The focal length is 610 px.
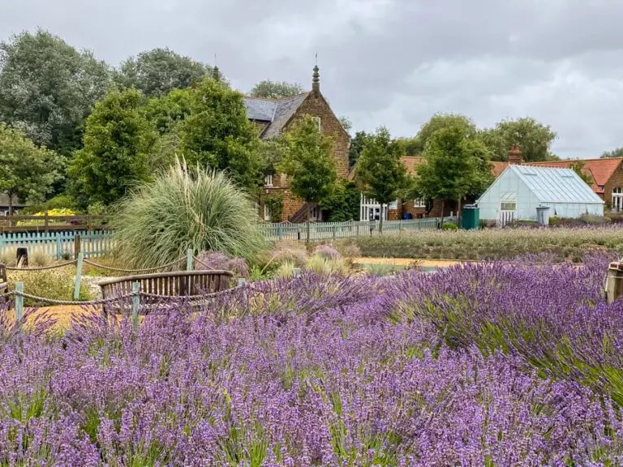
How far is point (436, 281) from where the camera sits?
6.01 meters

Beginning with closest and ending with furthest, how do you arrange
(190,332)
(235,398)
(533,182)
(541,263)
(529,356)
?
(235,398), (529,356), (190,332), (541,263), (533,182)

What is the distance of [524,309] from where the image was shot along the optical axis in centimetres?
419

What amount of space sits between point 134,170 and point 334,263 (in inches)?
376

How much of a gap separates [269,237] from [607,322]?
11.1 meters

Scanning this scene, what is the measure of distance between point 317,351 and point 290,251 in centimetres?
917

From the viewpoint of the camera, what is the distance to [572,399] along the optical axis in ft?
9.18

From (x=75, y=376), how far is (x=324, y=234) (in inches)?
885

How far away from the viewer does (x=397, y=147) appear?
29.0m

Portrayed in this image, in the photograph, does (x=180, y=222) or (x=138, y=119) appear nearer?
(x=180, y=222)

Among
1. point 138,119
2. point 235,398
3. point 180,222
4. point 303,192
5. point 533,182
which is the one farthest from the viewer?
point 533,182

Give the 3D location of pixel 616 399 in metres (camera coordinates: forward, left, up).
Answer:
(2.95, -1.42, -0.77)

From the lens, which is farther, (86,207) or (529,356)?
(86,207)

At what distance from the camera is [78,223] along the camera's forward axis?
796 inches

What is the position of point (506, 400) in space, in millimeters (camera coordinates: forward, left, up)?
(2643, -820, -707)

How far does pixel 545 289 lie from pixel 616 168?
4861cm

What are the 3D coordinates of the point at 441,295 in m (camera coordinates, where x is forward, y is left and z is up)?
(5.29, -1.10, -0.53)

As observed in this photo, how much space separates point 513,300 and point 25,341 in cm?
340

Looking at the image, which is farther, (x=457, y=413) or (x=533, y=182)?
(x=533, y=182)

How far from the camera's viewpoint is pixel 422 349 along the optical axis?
4.27 meters

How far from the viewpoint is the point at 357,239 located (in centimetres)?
2079

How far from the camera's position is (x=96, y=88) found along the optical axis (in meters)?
45.9

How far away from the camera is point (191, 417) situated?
2613 millimetres
